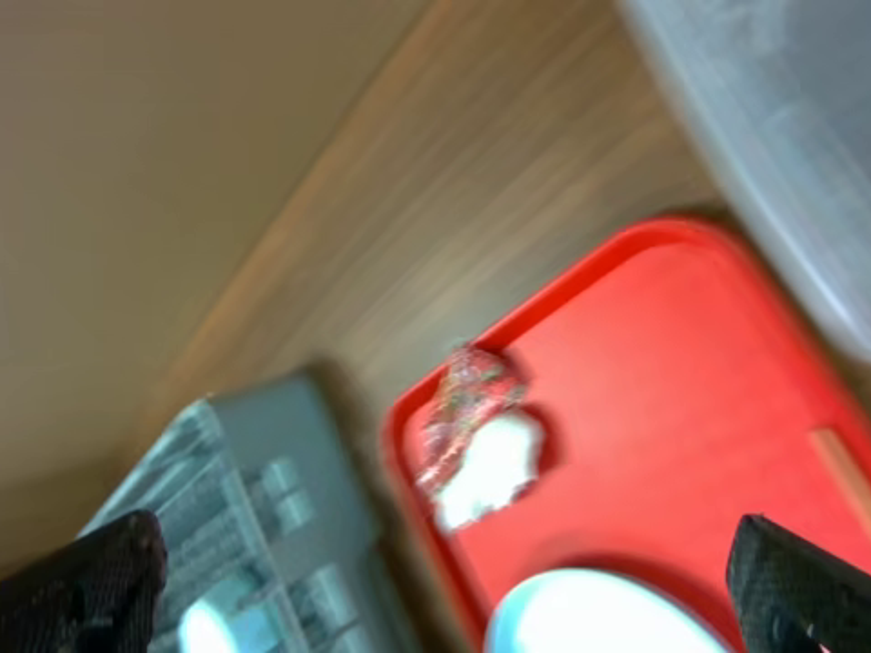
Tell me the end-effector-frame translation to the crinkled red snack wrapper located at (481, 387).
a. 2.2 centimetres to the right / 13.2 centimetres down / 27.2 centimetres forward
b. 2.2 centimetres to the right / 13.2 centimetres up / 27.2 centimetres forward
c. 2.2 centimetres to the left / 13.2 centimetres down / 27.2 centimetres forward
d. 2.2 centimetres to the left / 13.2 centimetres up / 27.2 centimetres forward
a
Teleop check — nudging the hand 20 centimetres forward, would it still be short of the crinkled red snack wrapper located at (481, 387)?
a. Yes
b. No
a
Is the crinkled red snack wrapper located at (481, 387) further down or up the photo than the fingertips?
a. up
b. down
a
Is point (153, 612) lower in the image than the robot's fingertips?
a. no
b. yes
b
